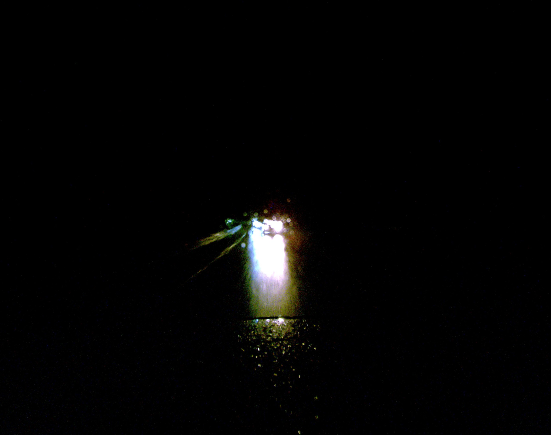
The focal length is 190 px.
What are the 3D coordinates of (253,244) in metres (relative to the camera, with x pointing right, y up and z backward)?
(-1.47, -1.57, -12.32)

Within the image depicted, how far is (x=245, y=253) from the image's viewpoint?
9258 millimetres

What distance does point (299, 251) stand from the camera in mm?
9434

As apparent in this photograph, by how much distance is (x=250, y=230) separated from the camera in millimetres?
26925

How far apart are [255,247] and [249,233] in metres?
9.74

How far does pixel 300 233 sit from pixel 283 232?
3.12 meters

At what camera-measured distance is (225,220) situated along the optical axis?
89.4 ft

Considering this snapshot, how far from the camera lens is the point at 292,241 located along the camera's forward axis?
521 inches

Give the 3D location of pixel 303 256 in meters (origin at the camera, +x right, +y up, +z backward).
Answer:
(1.16, -1.57, -8.34)

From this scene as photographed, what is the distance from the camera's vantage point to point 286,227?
29666 millimetres

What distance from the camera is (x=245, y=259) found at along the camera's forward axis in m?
7.92

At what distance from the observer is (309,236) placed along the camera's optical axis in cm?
1618

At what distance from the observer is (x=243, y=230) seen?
25.9 metres

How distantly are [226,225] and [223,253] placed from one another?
1810 centimetres

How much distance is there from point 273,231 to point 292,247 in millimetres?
8598

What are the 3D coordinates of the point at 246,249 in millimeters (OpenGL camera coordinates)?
(-1577, -1608, -10281)
